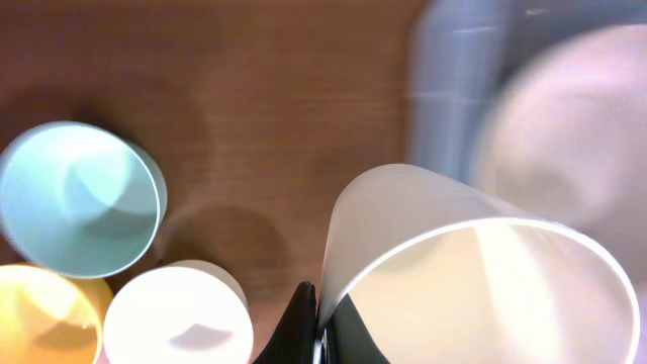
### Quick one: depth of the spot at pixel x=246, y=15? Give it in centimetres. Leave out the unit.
28.4

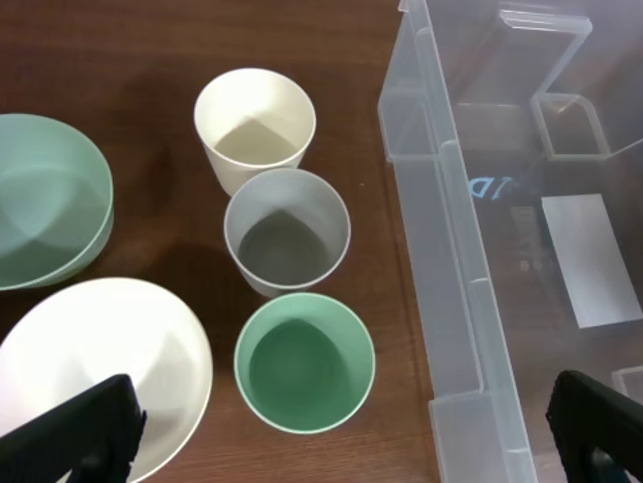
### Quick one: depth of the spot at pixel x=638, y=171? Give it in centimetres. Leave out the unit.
41.1

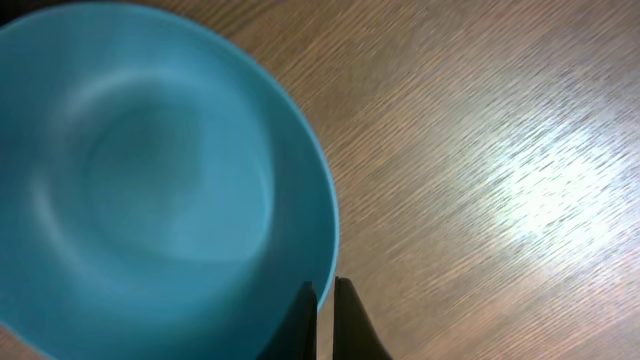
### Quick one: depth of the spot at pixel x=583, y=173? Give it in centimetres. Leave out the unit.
19.1

